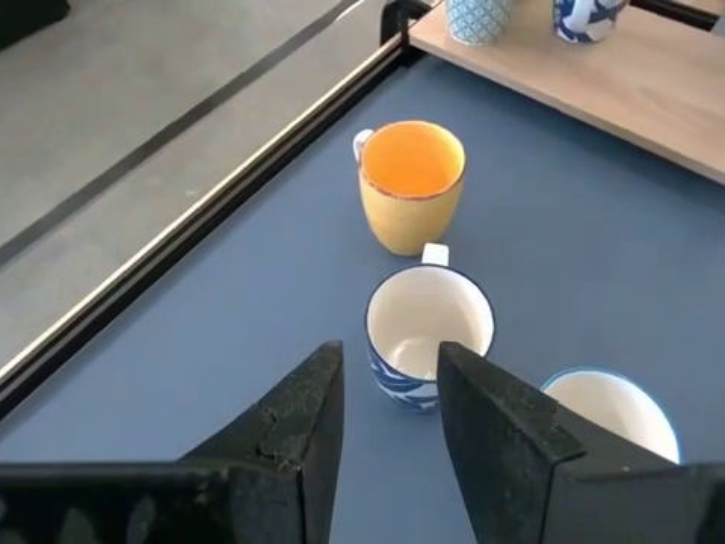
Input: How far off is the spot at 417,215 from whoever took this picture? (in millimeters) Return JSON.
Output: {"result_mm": 398}
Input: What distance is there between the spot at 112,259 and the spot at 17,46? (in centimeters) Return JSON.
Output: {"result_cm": 136.8}
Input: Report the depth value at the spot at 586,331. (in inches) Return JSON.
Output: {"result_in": 16.5}
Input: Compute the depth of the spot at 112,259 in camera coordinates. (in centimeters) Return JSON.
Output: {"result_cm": 152.7}
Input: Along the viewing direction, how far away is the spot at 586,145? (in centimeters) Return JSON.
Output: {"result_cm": 52.3}
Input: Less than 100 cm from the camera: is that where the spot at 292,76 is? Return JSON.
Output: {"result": false}
